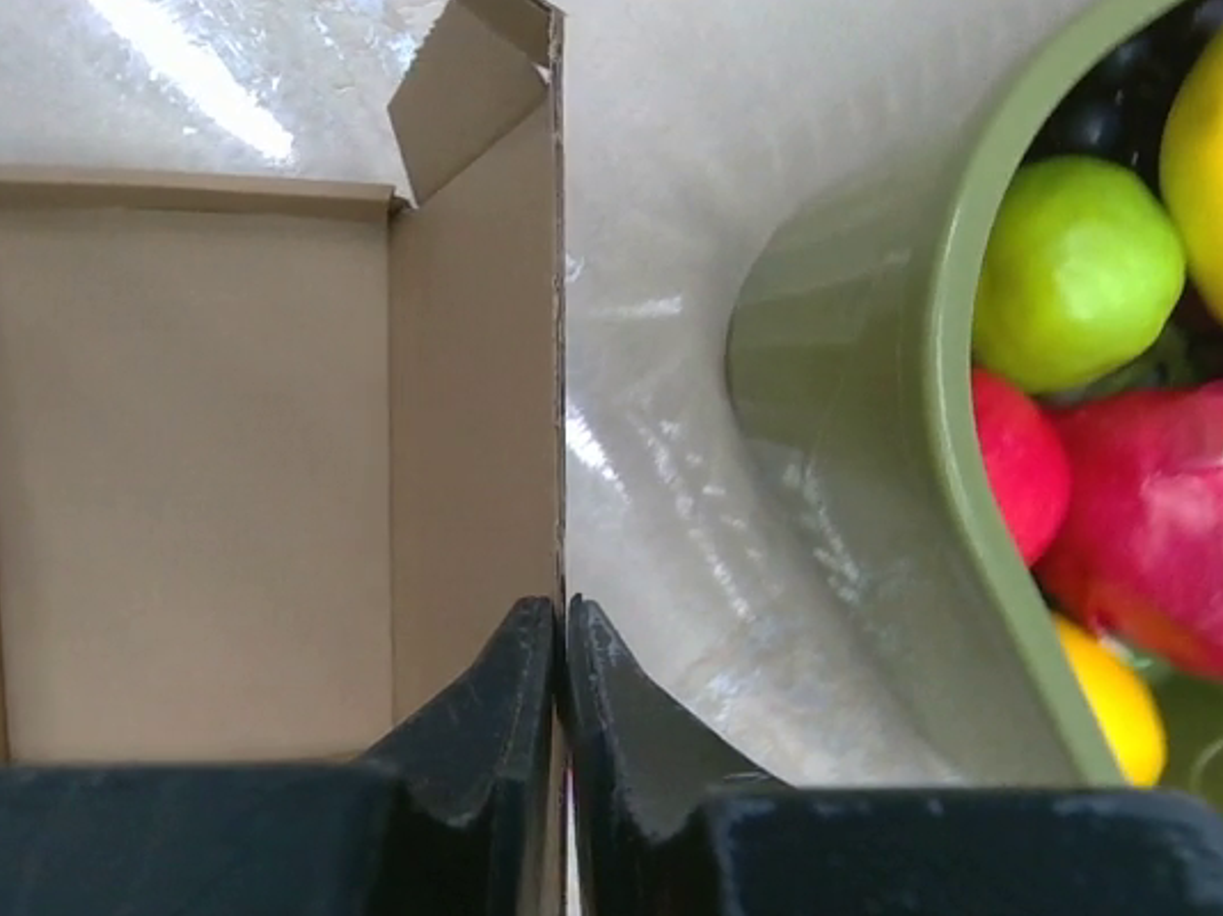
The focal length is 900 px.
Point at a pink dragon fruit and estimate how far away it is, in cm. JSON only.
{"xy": [1160, 557], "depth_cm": 27.0}
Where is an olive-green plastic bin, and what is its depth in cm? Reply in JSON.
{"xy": [850, 328], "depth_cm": 21.5}
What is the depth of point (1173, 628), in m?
0.28
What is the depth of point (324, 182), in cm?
28.9
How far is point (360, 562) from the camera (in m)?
0.32
